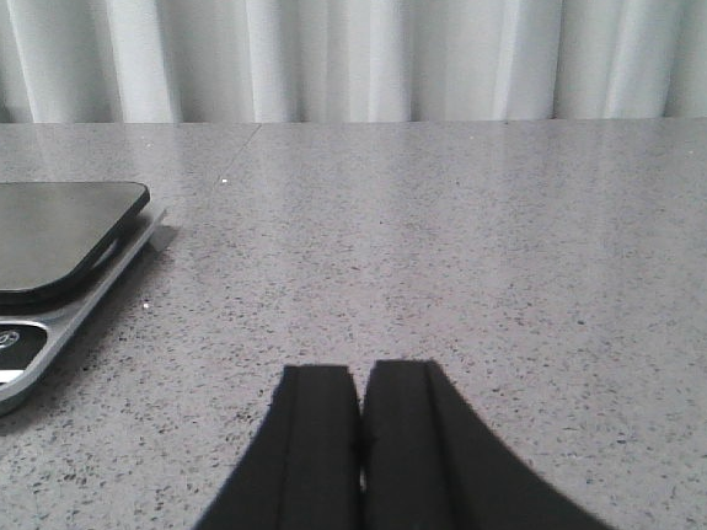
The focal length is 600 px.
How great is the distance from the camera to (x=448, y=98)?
696 mm

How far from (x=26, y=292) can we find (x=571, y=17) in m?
0.608

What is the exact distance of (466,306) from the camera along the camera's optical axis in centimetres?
31.8

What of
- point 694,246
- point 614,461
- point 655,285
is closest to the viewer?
point 614,461

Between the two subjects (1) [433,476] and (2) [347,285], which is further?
(2) [347,285]

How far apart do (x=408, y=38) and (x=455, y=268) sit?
385 mm

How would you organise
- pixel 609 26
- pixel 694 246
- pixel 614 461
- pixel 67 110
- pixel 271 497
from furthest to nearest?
pixel 67 110 → pixel 609 26 → pixel 694 246 → pixel 614 461 → pixel 271 497

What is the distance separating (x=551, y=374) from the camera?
26.6 cm

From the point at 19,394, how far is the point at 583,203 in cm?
37.5

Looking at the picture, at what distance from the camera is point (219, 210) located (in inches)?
17.56

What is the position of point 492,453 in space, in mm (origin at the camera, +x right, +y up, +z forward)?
(18, -25, 82)

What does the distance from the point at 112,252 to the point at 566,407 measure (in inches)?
9.41

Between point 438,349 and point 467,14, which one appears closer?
point 438,349

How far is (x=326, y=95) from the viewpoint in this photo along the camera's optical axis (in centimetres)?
69.4

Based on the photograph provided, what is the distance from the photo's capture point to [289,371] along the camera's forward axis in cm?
10.8

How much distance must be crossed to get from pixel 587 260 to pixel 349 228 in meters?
0.152

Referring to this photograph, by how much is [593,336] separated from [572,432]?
2.79 inches

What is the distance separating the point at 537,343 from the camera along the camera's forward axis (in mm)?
288

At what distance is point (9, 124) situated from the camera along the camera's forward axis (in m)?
0.697

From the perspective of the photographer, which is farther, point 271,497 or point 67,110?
point 67,110

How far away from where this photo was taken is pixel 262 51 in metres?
0.654

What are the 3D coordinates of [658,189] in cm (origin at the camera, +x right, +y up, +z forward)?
(23.4, 5.8, 46.9)

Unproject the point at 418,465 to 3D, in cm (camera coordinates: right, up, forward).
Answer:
(0.9, -2.7, 8.4)
